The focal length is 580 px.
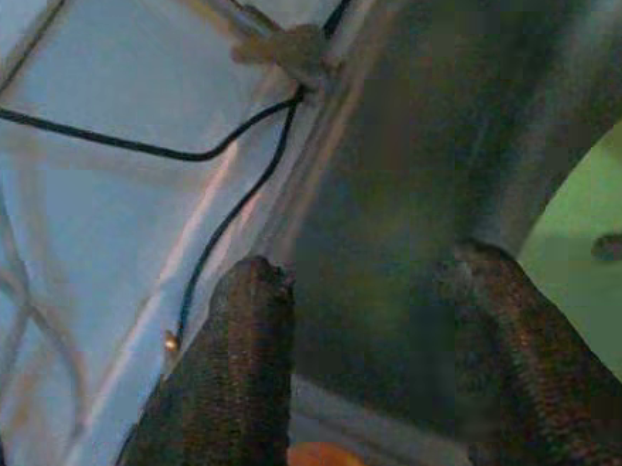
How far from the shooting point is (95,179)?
426 millimetres

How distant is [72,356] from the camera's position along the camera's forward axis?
416 mm

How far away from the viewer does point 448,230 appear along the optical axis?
0.44m

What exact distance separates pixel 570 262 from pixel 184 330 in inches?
11.20

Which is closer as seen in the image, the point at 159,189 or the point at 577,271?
the point at 577,271

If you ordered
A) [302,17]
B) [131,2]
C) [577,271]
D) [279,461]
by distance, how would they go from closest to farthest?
[279,461] → [577,271] → [131,2] → [302,17]

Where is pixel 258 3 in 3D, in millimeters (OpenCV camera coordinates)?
(-46, -199, 504)

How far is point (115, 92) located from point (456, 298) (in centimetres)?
40.1

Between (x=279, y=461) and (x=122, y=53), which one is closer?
(x=279, y=461)

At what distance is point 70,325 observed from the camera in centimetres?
41.5

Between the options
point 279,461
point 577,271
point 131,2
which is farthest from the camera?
point 131,2

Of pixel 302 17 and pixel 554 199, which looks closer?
pixel 554 199

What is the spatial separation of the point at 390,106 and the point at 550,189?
141 millimetres

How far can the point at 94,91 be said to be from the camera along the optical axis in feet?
1.40

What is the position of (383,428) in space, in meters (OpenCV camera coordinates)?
(0.027, 0.073, 0.212)

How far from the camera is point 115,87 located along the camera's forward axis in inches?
17.13

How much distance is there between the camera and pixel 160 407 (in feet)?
0.23

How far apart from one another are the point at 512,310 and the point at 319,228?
12.76 inches

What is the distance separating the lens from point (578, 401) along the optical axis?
0.06 meters

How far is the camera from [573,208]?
16.18 inches

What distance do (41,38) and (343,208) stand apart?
9.73 inches

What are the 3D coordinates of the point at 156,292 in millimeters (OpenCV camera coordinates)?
(-120, 47, 450)
